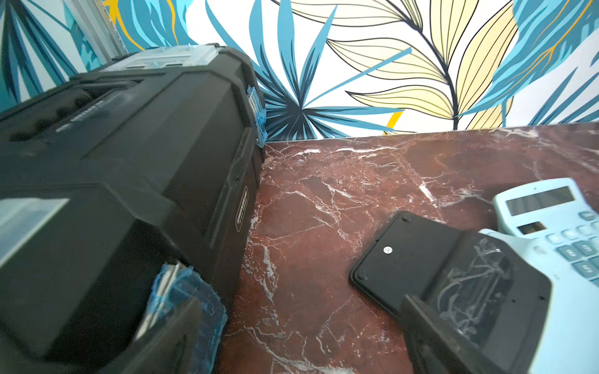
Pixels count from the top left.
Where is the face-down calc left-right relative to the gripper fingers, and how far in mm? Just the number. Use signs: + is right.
130

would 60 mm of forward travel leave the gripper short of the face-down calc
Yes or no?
Yes.

